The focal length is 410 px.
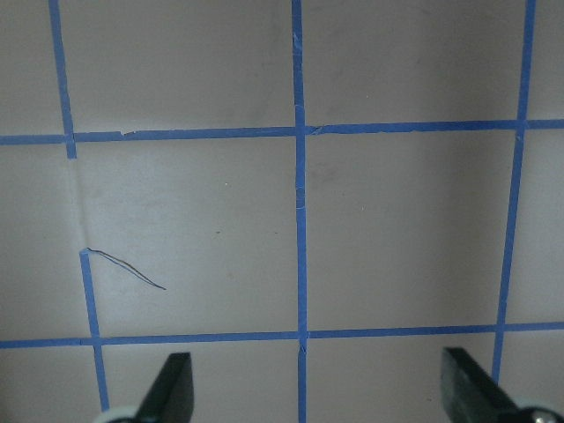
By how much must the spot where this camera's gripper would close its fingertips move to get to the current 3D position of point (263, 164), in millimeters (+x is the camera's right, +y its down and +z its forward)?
(-33, -109, 285)

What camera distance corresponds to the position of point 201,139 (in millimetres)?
438

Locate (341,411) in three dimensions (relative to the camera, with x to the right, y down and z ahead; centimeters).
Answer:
(7.2, 25.1, 51.5)

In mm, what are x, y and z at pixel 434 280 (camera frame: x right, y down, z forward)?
(176, 81, 478)

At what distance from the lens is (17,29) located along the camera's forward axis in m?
0.412

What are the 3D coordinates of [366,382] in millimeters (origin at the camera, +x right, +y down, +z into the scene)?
(102, 212, 506)

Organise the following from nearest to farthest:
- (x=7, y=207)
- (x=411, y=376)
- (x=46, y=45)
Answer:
(x=46, y=45) → (x=7, y=207) → (x=411, y=376)

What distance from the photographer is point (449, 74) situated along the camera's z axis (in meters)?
0.428

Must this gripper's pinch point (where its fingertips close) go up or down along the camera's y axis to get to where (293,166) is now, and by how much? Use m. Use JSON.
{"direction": "up", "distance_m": 0.107}

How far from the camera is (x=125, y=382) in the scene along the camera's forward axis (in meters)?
0.500

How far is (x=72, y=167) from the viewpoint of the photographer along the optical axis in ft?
1.453

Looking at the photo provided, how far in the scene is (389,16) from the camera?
0.414 metres

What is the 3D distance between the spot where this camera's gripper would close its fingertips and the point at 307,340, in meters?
0.347

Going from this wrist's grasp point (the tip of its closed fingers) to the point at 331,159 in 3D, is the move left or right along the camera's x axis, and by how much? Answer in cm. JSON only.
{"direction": "right", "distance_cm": 4.0}

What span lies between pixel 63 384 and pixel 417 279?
44.6 cm

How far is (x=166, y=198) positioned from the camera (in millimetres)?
452

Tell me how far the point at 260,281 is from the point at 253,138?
0.163 metres

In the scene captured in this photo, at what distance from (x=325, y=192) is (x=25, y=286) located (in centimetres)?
36.2

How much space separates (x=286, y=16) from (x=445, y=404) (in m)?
0.382

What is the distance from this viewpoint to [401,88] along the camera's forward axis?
1.412 feet

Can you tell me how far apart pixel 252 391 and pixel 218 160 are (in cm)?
28.7

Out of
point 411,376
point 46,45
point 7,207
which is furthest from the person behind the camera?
point 411,376

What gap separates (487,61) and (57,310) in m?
0.552

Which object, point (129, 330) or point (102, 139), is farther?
point (129, 330)

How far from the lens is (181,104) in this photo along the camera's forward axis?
0.430 meters

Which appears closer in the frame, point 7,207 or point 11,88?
point 11,88
